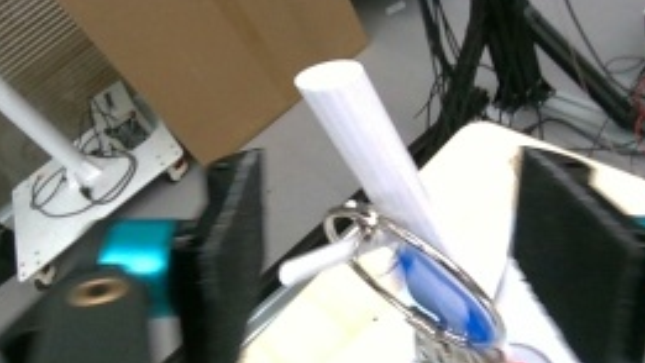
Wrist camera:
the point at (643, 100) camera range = 4 feet
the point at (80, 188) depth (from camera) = 6 feet
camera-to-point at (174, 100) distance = 5 feet
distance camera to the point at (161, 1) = 5 feet
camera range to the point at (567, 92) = 4 feet
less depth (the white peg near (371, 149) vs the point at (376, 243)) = the white peg near (371, 149)
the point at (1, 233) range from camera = 6 feet
